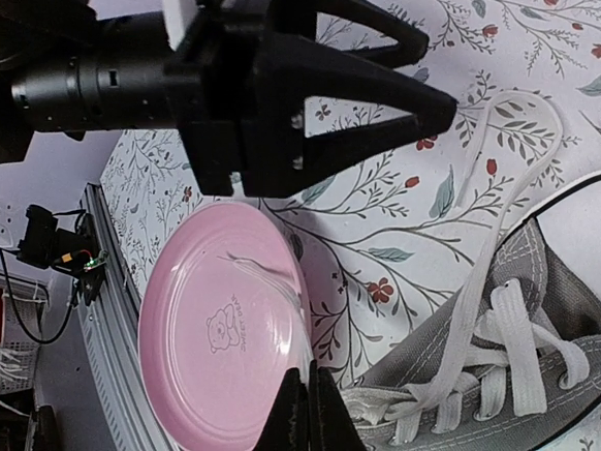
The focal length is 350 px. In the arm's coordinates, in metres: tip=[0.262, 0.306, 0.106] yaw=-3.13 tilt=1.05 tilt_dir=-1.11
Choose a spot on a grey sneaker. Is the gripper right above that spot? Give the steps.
Grey sneaker: pixel (544, 358)
Where the gripper would land: (388, 371)
Offset right in the image ≈ 0.064 m
Offset up in the image ≈ -0.003 m
Image right, in the arm's axes = (cos(yaw), sin(yaw)) = (cos(-3.13), sin(-3.13)) = (-1.000, -0.012)
Image up, in the arm's axes = (-sin(yaw), cos(yaw)) = (0.012, -1.000)
Move = offset right · image right + offset up · image up = 0.064 · (-1.000, -0.012) + (-0.003) · (0.012, -1.000) = (-0.064, 0.002) m
Target = tip + move = (0.262, 0.306) + (-0.064, 0.002) = (0.198, 0.308) m
Distance to move = √((-0.064)² + 0.002²) = 0.064 m
Lined up (within 0.02 m)? 0.064 ≥ 0.02, so no
